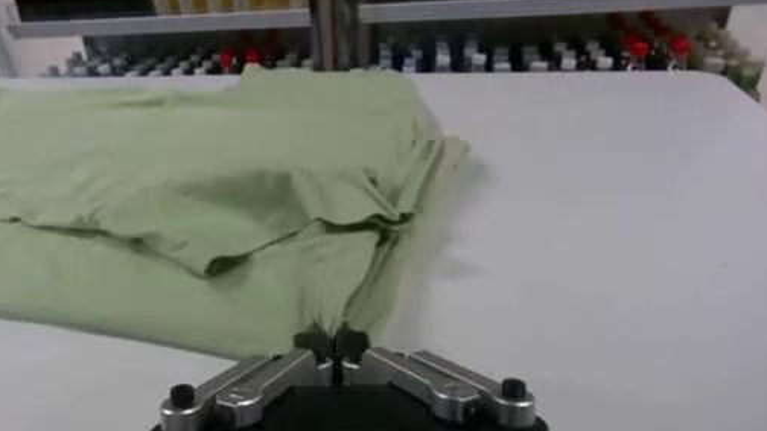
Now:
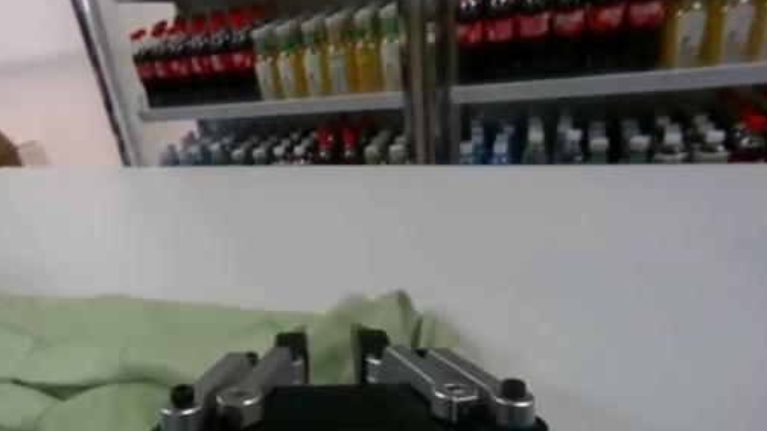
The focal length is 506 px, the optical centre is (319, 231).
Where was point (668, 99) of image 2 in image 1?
[565, 26]
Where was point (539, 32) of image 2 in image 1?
out of view
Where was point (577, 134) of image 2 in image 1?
[482, 58]
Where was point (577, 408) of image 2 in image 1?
[489, 313]
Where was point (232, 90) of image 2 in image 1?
[119, 2]
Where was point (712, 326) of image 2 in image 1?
[615, 226]
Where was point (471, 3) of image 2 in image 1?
out of view
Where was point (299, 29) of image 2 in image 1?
out of view
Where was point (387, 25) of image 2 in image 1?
out of view
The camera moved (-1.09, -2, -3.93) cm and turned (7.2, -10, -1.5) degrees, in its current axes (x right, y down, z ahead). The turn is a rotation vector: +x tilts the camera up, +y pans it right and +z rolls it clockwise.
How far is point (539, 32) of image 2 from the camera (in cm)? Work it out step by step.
In image 1: out of view, so can't triangulate
Depth ≈ 111.6 cm
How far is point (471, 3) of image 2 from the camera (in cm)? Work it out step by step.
In image 1: out of view, so can't triangulate
Depth ≈ 114.3 cm
